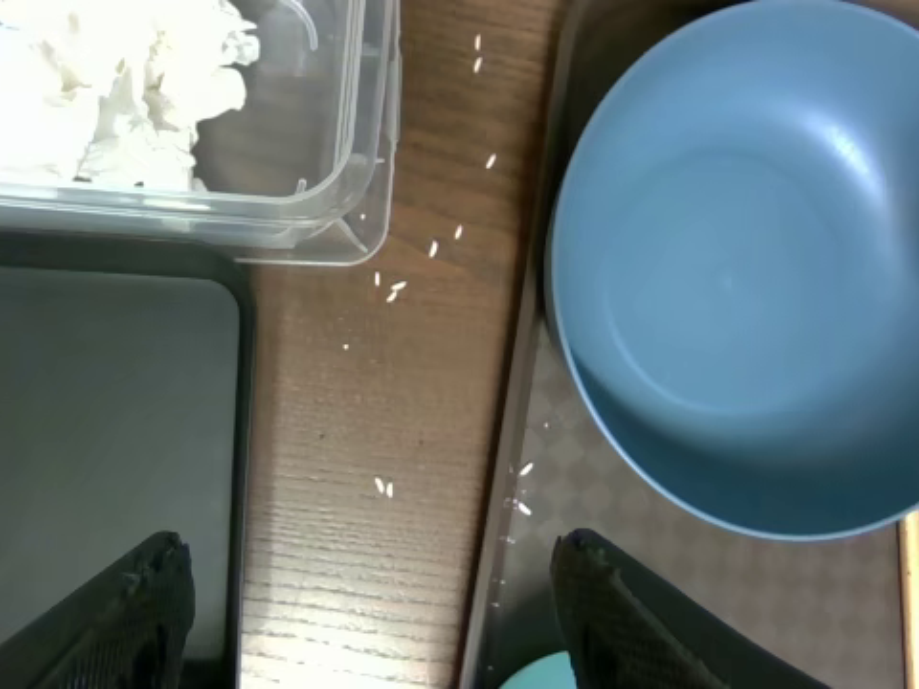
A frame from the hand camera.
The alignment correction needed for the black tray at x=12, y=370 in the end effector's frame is 13.9 centimeters to the left and 4.4 centimeters down.
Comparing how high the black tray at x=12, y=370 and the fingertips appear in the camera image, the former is higher.
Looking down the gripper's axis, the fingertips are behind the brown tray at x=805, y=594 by 13.1 centimeters.
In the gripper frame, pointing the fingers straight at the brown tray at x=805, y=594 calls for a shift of 19.9 centimeters to the right and 15.3 centimeters down.
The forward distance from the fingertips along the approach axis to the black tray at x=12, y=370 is 14.3 centimeters.
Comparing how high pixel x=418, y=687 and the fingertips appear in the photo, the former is lower.
